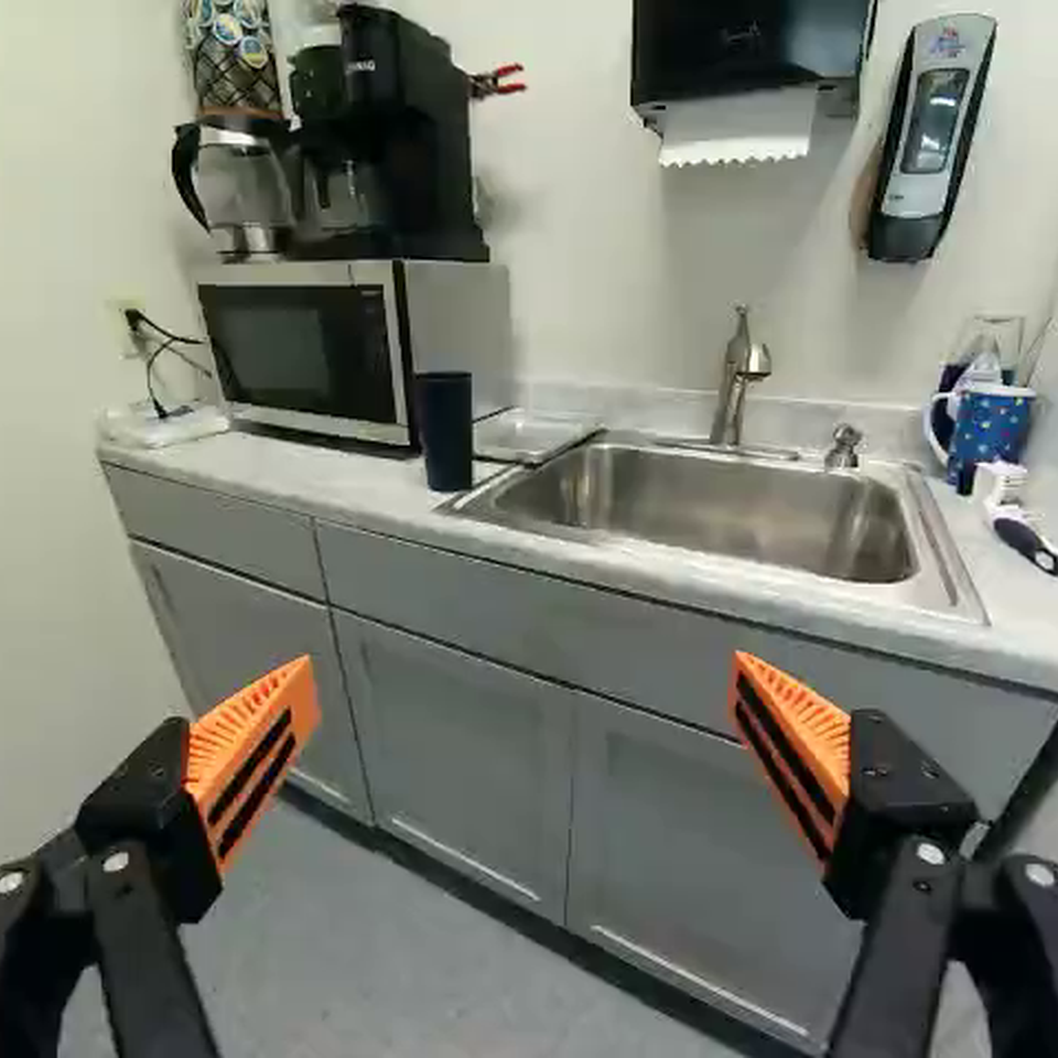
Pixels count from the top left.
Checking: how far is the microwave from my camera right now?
approx. 87.0cm
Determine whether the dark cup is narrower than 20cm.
yes
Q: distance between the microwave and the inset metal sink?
approx. 67.7cm
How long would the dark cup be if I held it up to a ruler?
approx. 15.9cm
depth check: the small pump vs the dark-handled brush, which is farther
the small pump
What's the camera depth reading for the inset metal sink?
approx. 94.1cm
